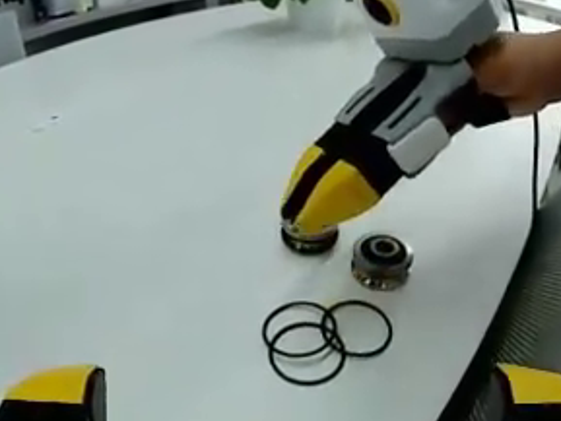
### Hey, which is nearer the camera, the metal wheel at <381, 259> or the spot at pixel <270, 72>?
metal wheel at <381, 259>

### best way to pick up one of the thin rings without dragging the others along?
Slide it clear of the overlapping rings first, then pinch it lightly by the rim and lift.

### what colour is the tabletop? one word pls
White

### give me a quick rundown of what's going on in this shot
Someone is holding a second gripper with yellow and black fingertips over a grooved metal part on a table. Another similar metal part sits beside it, with three overlapping black rings nearby. The camera's own yellow and black fingertips show at the bottom corners.

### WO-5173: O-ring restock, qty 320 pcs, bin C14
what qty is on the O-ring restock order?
The order lists 320 pcs.

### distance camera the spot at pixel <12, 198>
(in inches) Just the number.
14.4

